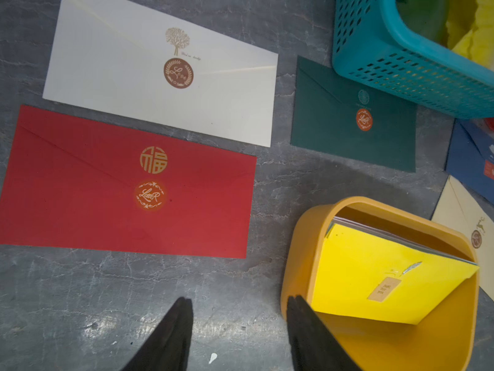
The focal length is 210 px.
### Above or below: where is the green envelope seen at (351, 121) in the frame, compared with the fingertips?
Above

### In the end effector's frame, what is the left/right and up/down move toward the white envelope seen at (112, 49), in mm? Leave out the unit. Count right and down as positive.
-121, -108

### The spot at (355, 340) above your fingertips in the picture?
No

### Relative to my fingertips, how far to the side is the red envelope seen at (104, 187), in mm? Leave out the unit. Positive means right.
-125

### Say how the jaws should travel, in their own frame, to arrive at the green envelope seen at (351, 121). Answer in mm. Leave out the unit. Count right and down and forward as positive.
154, -35, 228

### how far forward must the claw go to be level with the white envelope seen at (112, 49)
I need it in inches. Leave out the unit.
7

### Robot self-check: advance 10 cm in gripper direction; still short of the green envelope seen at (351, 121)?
Yes

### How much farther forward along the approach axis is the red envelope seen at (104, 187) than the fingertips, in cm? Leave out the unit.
11

